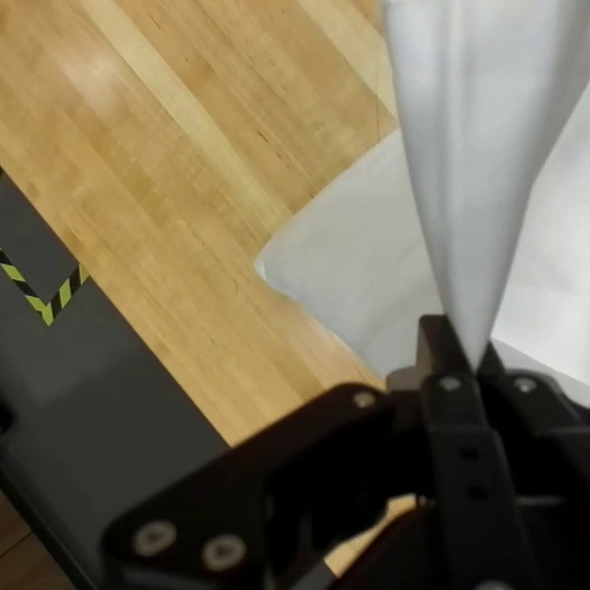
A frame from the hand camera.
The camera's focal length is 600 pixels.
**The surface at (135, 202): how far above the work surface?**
It's 0.0 centimeters up.

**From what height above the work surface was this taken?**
It's 39.4 centimeters up.

